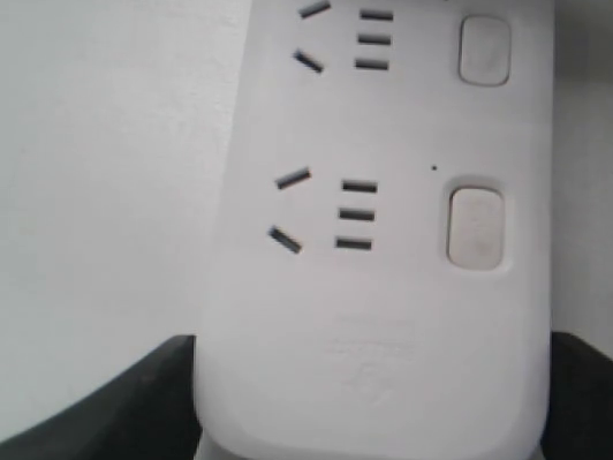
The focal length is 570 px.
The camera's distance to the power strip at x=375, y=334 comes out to 11 cm.
